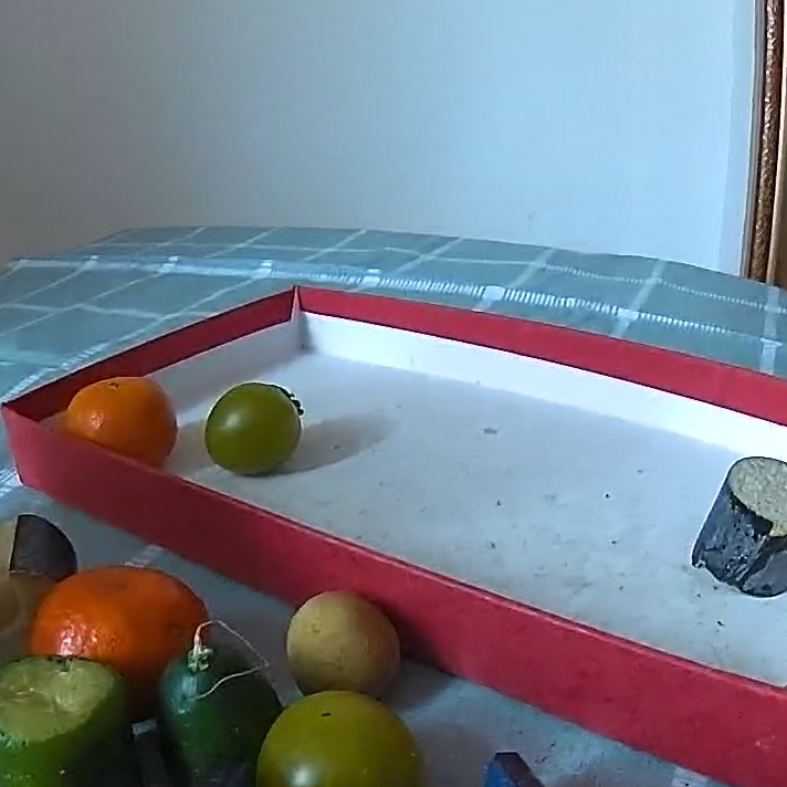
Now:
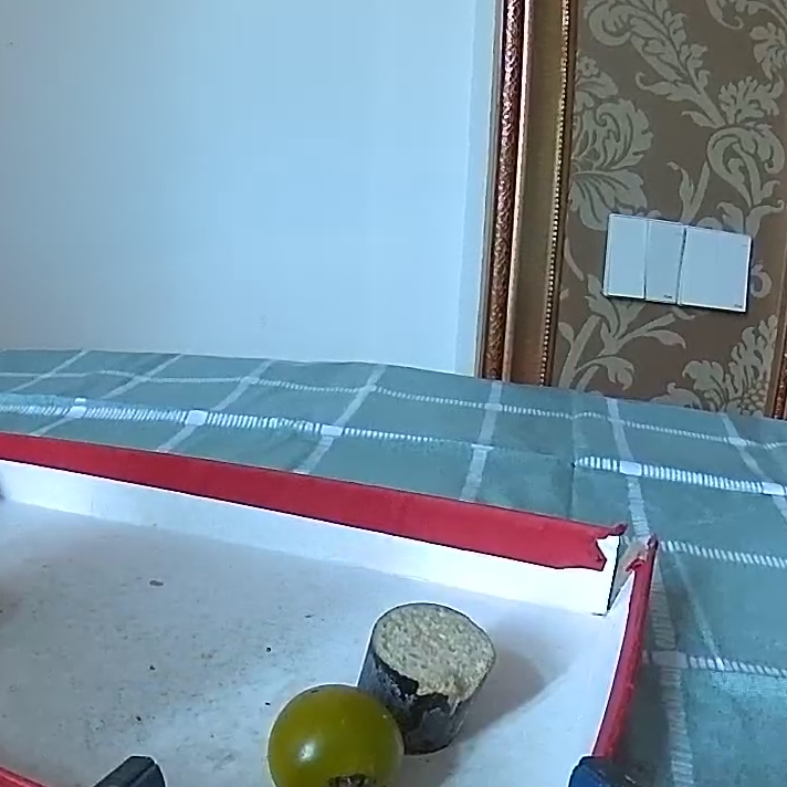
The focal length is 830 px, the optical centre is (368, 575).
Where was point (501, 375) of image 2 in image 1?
[768, 283]
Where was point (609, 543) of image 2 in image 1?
out of view
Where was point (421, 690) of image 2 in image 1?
[774, 531]
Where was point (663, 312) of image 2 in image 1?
out of view
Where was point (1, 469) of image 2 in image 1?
[314, 323]
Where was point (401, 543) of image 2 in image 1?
[722, 413]
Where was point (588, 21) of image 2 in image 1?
out of view
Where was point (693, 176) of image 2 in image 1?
out of view
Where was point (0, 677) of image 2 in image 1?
[347, 502]
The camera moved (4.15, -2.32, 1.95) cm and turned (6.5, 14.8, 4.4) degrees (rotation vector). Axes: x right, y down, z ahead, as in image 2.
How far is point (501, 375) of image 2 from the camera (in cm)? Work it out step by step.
In image 1: (768, 283)
Lens distortion: too large to triangulate
Depth by eye ≈ 82.6 cm
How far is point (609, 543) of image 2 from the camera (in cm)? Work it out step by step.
In image 1: out of view, so can't triangulate
Depth by eye ≈ 29.5 cm
